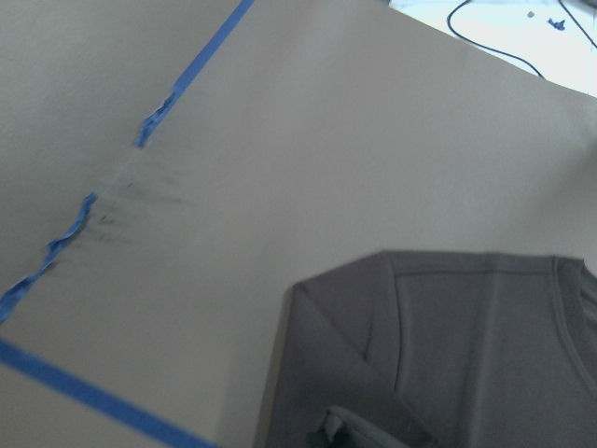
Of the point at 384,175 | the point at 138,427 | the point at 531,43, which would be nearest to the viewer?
the point at 138,427

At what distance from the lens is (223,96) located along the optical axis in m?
0.333

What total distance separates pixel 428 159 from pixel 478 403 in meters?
0.181

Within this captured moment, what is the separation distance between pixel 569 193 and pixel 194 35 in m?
0.335

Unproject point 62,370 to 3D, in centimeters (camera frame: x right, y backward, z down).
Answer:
(-12.6, -23.0, 7.6)

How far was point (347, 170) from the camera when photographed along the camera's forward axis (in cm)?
32.5

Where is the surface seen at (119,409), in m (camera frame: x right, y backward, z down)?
(-0.094, -0.227, 0.096)

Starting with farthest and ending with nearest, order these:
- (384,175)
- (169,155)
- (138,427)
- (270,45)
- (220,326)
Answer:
(270,45) > (384,175) > (169,155) > (220,326) > (138,427)

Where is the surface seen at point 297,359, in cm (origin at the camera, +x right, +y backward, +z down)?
(-0.1, -25.6, 7.9)

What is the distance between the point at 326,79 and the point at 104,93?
173 millimetres

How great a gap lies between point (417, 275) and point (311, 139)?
12.8 cm

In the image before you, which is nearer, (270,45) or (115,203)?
(115,203)

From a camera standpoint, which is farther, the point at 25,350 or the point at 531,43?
the point at 531,43

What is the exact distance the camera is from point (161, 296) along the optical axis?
0.258 metres

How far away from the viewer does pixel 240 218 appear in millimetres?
290

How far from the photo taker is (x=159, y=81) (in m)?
0.327

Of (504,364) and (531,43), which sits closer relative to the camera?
(504,364)

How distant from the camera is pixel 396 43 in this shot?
39.9cm

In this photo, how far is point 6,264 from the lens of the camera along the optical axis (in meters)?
0.249

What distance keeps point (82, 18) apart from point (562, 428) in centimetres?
44.9

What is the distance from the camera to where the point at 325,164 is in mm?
323

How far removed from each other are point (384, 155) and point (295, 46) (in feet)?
0.412

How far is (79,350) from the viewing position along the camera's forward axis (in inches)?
9.29
